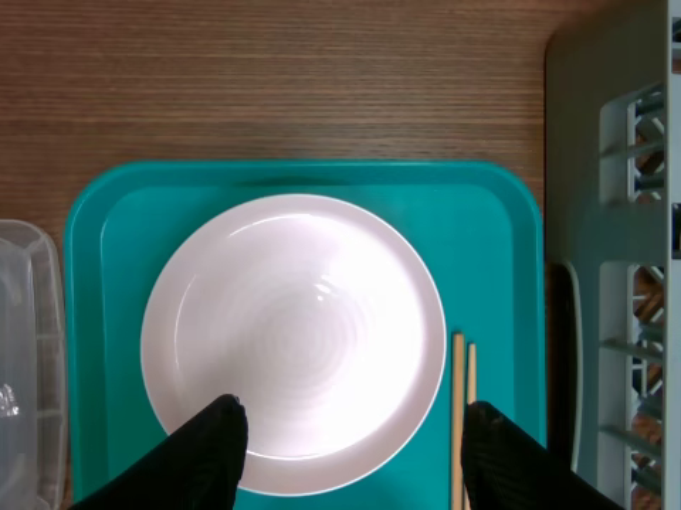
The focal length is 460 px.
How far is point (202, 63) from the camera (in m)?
0.293
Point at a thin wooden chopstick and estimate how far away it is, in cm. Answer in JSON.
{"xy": [473, 346], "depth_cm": 31.7}
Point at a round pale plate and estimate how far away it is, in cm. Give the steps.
Position in the image: (292, 319)
Opposite edges: (177, 252), (414, 430)
Apparent span = √((414 − 177)² + (430 − 252)²) = 296 px
Real span ≈ 18.3 cm
Distance = focal length × real span / apparent span = 460 × 18.3 / 296 = 28.4 cm
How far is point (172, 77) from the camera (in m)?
0.290
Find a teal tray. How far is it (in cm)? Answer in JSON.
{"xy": [460, 207], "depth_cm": 31.7}
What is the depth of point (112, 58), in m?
0.284
